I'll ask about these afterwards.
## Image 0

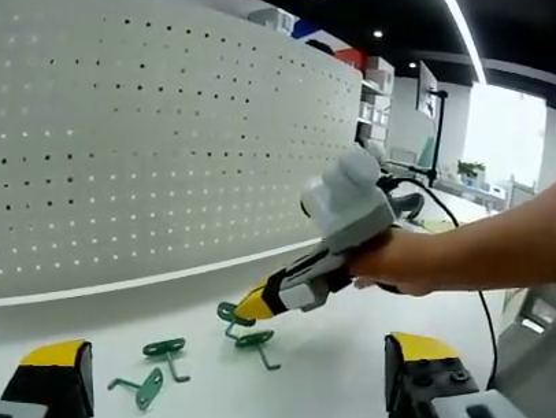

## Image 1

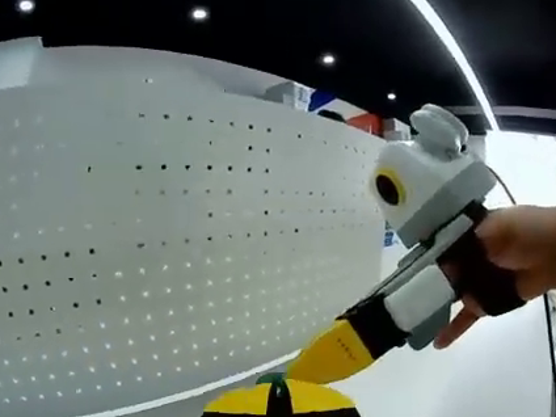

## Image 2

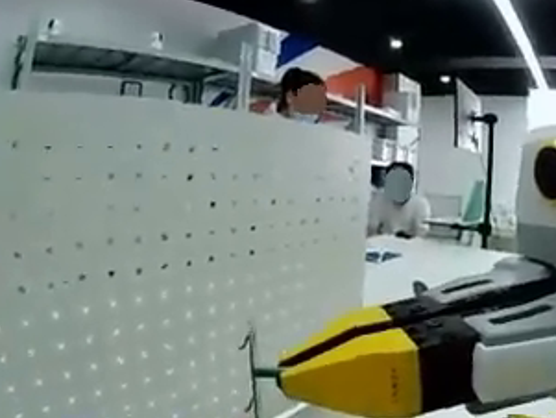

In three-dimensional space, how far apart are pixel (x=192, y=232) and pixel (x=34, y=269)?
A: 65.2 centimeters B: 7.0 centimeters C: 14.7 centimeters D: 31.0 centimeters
C
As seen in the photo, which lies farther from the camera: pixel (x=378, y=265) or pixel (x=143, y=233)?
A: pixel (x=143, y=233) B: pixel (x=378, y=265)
B
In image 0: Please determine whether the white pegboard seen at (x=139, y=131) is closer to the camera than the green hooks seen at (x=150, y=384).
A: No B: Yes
A
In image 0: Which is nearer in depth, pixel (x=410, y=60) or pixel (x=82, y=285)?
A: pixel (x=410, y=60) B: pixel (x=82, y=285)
B
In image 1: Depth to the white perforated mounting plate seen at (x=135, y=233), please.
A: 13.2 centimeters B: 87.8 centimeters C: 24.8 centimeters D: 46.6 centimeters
C
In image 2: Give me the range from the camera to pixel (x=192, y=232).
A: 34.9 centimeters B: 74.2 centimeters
A
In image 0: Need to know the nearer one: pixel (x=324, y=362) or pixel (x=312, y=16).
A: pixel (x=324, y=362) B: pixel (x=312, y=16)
A
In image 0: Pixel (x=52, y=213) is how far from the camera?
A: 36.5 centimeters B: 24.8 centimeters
B
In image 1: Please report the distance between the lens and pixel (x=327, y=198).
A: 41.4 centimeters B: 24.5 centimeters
A
